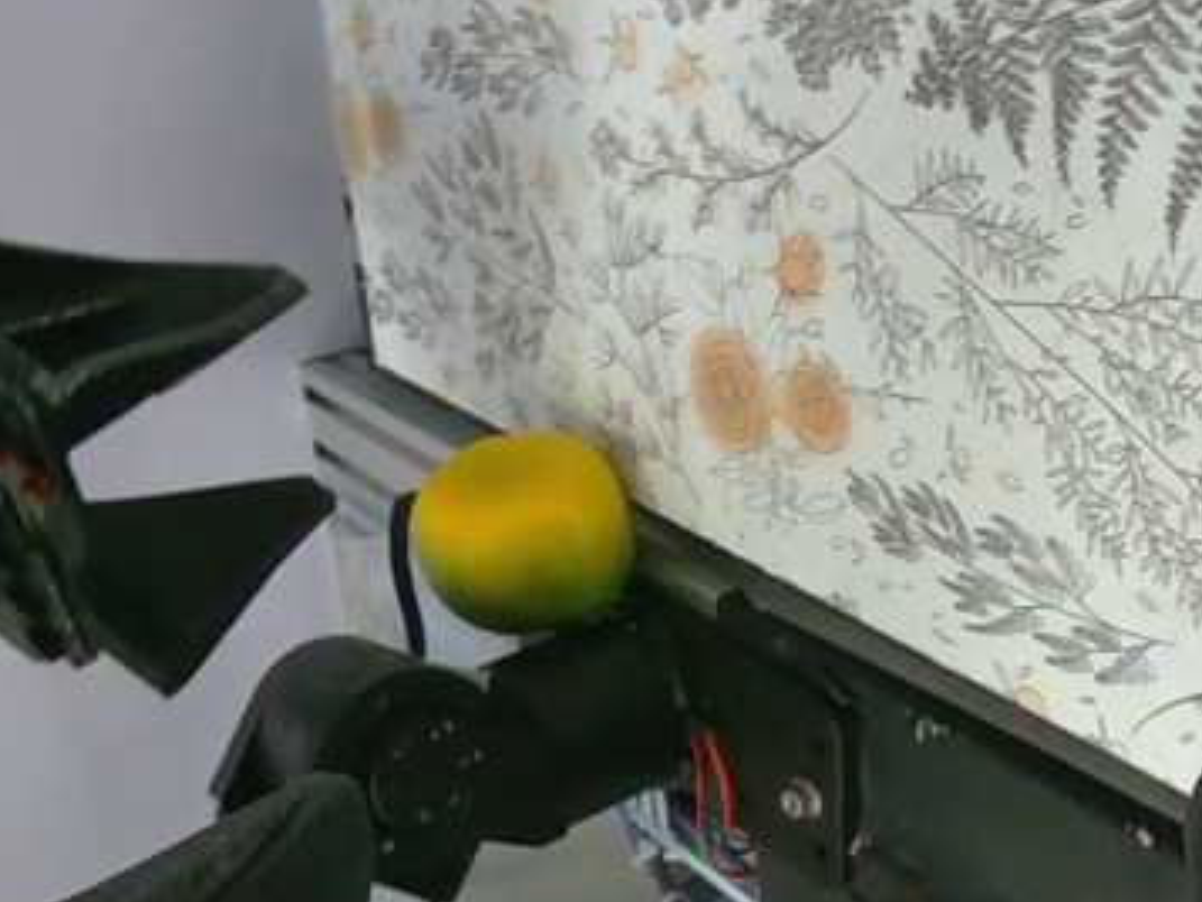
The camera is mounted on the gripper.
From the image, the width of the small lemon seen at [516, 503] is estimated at 7.2cm.
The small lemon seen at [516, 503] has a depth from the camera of 47.7cm.
